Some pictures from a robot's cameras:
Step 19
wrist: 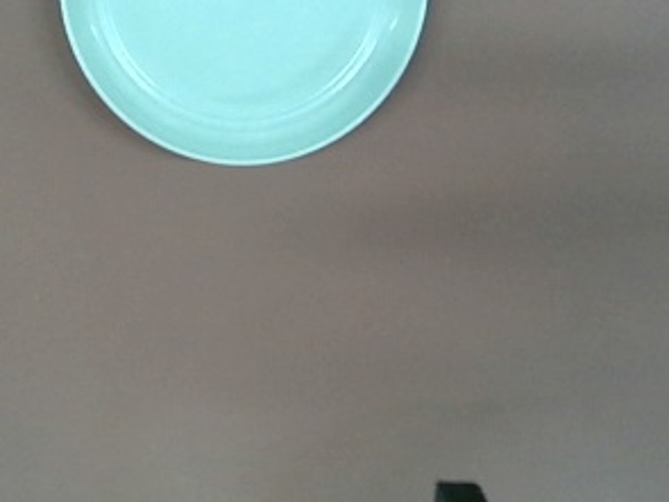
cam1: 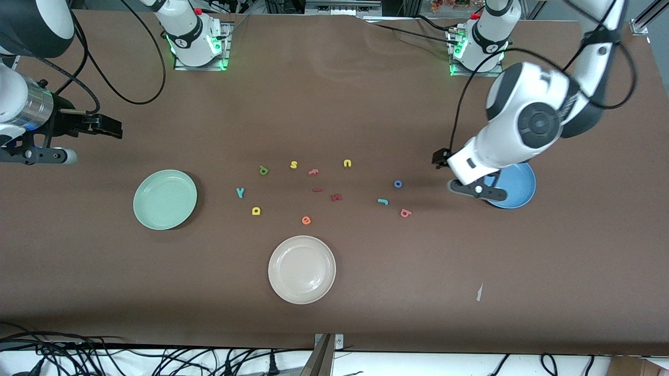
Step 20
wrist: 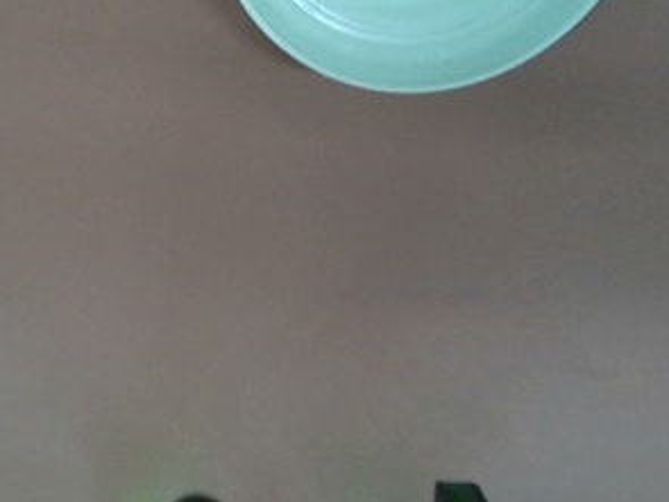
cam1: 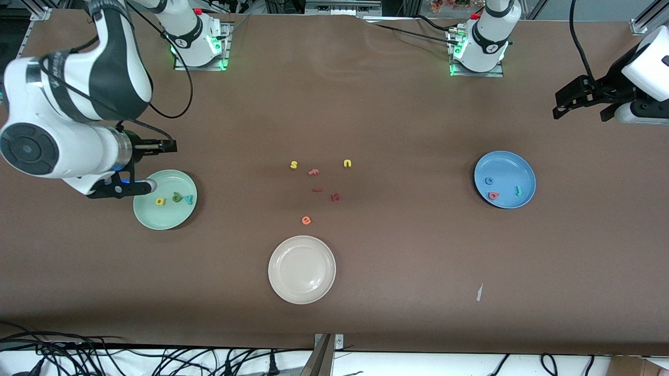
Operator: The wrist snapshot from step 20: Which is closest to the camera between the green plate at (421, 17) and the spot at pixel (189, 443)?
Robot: The green plate at (421, 17).
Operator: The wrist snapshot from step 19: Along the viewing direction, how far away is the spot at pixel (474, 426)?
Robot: 63.0 centimeters.
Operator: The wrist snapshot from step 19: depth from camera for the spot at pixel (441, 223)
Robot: 56.2 centimeters.
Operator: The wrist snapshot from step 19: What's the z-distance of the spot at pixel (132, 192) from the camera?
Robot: 52.5 centimeters.
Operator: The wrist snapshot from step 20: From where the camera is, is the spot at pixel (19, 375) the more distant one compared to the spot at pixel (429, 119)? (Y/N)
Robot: Y.
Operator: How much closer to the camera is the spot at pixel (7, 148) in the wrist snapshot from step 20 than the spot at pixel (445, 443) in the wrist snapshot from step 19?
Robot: 18.0 centimeters.
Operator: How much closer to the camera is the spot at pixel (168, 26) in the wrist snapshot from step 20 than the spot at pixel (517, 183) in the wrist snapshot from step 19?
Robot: 13.2 centimeters.
